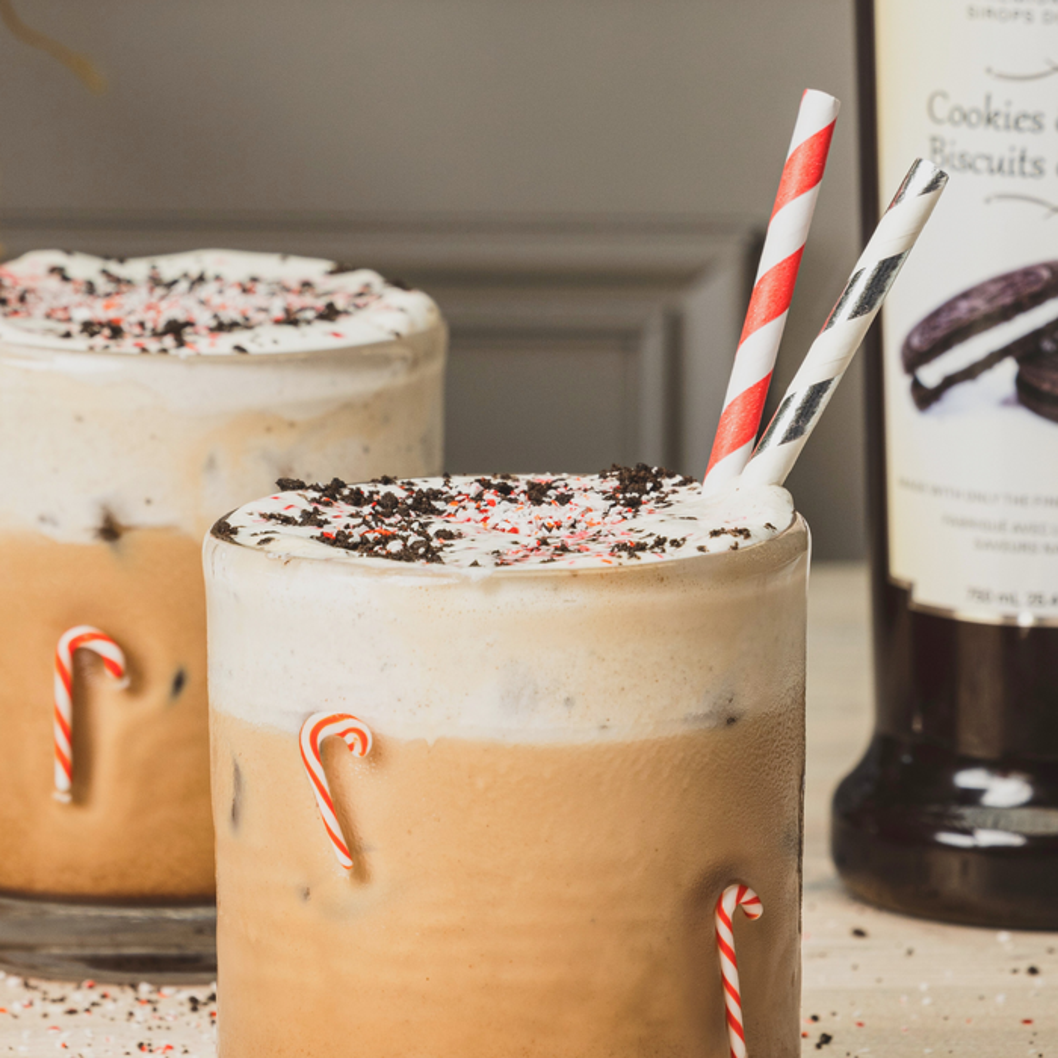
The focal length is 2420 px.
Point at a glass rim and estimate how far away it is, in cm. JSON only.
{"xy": [535, 572], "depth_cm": 33.0}
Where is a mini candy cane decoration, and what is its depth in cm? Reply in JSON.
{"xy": [67, 694], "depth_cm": 41.5}
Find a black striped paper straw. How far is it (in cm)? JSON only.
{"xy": [845, 325], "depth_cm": 36.7}
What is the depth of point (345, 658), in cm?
33.8
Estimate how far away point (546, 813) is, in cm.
33.8
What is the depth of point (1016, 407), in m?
0.459
